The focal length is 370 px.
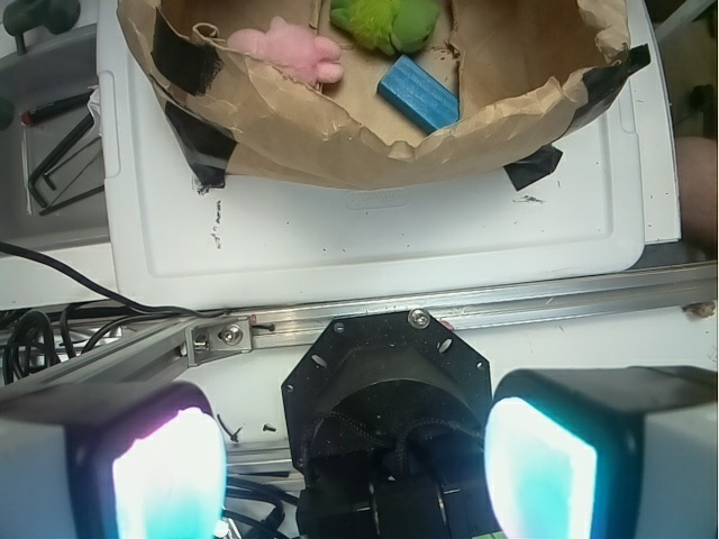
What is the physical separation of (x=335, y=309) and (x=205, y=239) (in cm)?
10.9

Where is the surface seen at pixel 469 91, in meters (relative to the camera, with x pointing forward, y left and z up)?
(0.274, -0.096, 0.139)

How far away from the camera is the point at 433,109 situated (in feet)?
0.878

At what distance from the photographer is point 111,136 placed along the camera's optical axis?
277 mm

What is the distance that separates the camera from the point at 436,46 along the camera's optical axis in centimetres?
27.7

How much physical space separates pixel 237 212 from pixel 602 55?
0.230 metres

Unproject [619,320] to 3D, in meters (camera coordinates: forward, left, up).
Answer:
(0.257, -0.201, -0.033)

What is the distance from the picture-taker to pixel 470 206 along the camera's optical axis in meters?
0.266

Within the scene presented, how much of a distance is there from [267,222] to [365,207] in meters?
0.072

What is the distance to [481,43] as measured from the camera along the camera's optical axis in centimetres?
27.5

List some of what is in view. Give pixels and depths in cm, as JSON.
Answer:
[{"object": "metal rail", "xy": [506, 310], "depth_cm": 26.0}]

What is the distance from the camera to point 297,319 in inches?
10.39

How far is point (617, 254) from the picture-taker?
0.849 feet

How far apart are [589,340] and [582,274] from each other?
1.89 inches

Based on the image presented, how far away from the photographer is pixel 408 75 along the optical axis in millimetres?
268
